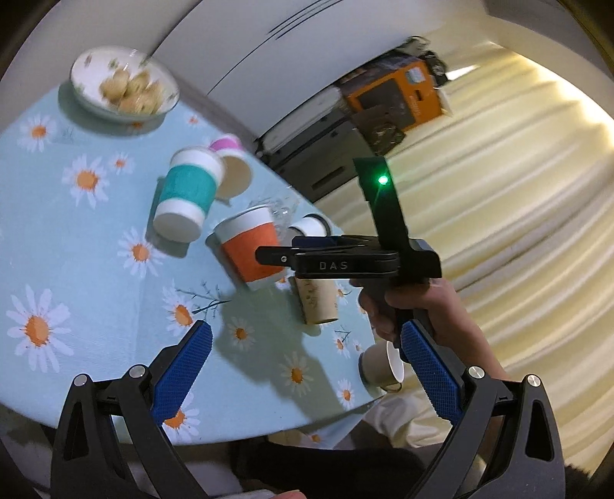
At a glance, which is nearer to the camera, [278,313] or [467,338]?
[467,338]

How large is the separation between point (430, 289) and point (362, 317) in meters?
0.403

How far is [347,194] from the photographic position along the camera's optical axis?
4.461ft

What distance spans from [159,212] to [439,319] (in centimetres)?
29.0

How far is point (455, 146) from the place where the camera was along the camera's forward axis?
3.432 feet

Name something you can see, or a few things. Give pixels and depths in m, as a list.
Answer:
- orange box (399, 98): 1.101 m
- small cup (379, 362): 0.418 m
- brown cup (319, 301): 0.356 m

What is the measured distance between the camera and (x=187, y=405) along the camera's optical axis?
16.2cm

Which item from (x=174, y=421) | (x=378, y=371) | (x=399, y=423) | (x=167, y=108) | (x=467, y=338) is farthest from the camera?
(x=399, y=423)

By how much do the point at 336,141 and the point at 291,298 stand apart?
3.341 feet

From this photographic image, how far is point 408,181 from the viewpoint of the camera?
3.895ft

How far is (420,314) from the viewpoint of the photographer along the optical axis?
0.209 m

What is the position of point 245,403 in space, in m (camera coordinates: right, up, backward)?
(-0.067, -0.156, -0.212)

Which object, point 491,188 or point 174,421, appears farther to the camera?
point 491,188

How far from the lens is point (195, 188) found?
0.708 feet

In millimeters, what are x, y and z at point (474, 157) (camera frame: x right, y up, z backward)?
(897, 534, -966)

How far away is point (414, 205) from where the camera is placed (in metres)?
1.154

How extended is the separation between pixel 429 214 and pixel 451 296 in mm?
1058

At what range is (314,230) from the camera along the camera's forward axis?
0.410 m
